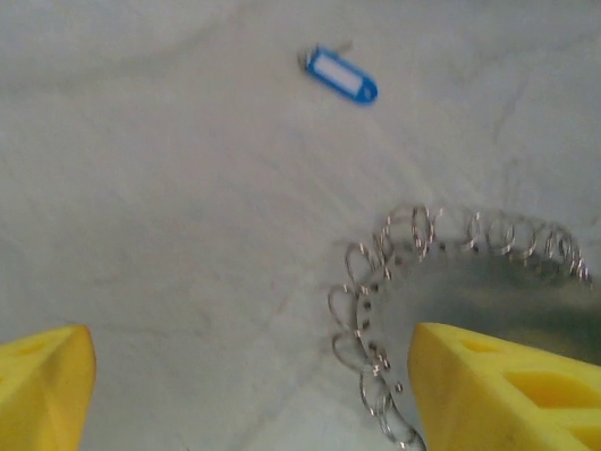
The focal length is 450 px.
How much more forward travel do the fingers need to be level with the blue tag?
(a) 20 cm
(b) 41 cm
Answer: a
If you want to line up with the blue tag, is it a left or a right move?
(a) left
(b) right
Answer: b
